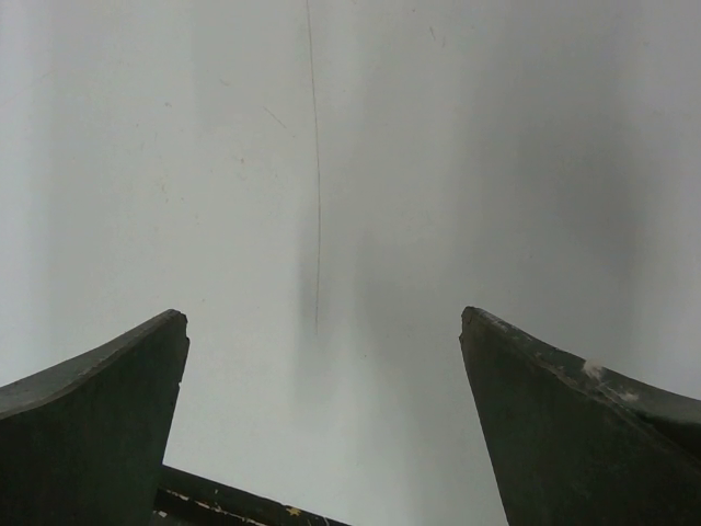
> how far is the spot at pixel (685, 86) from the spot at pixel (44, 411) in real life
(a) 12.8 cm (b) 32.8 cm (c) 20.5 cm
c
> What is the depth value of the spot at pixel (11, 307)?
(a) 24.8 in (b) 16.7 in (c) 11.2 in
b
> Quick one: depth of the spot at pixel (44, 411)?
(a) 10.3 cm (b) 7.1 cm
b
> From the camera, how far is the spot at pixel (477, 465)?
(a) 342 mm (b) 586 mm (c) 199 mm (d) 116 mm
c
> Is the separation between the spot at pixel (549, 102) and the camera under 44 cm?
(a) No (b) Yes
b
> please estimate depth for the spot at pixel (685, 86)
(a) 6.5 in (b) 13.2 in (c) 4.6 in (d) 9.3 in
a
